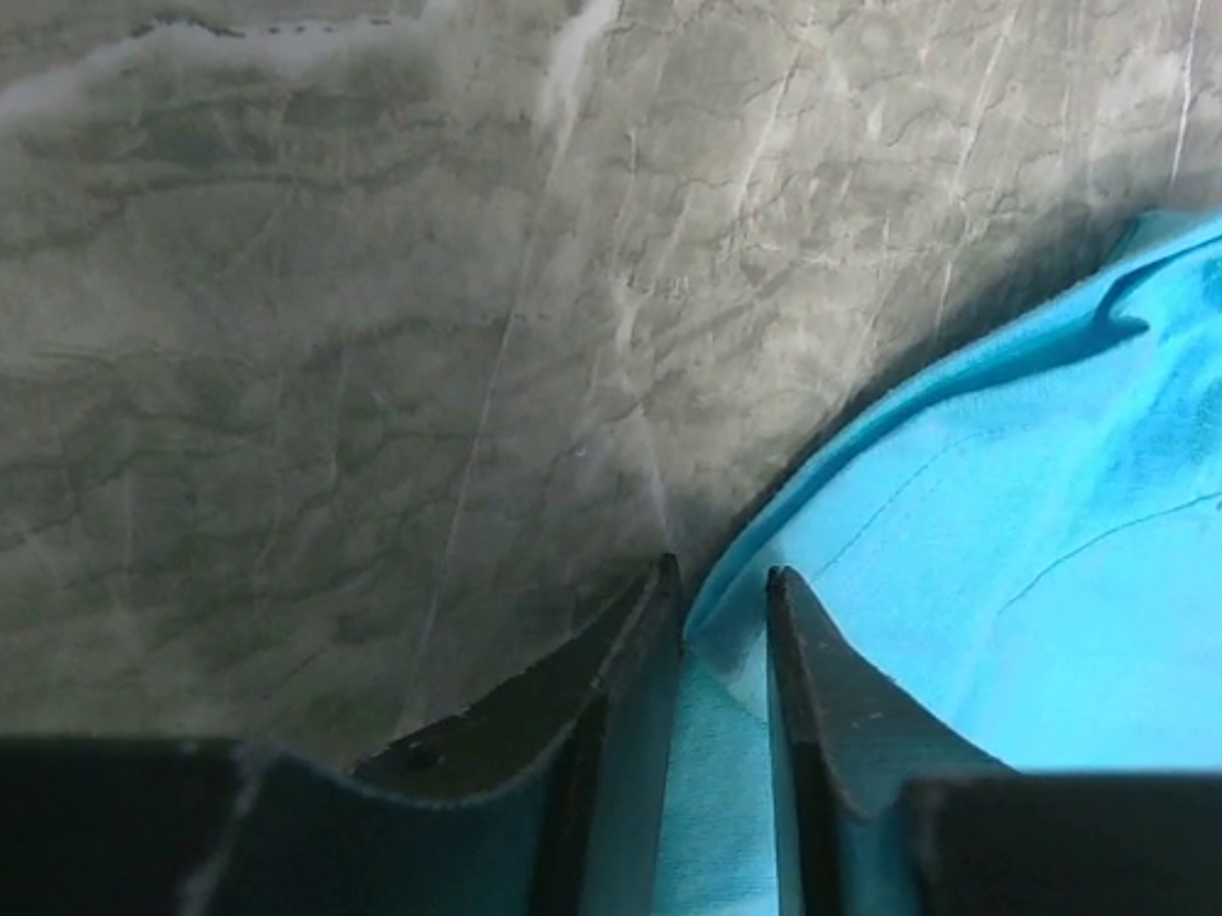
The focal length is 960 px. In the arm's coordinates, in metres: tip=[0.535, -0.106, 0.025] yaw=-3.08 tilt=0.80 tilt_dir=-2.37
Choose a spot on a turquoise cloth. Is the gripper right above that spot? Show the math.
Turquoise cloth: pixel (1130, 515)
Going straight down, the gripper lands at: (702, 573)
Gap right in the picture ≈ 0.108 m
Gap up in the picture ≈ -0.017 m (measured parallel to the ground, though from here the point appears above the landing spot)
Picture right, in the arm's axes = (cos(yaw), sin(yaw)) = (cos(-3.08), sin(-3.08)) = (-0.998, -0.062)
Picture up, in the arm's axes = (-sin(yaw), cos(yaw)) = (0.062, -0.998)
Move = gap right × picture right + gap up × picture up = 0.108 × (-0.998, -0.062) + (-0.017) × (0.062, -0.998) = (-0.109, 0.010) m
New position = tip + move = (0.535, -0.106) + (-0.109, 0.010) = (0.426, -0.096) m
Length of the move = √((-0.109)² + 0.010²) = 0.109 m
Lined up (within 0.02 m)? 0.109 ≥ 0.02, so no
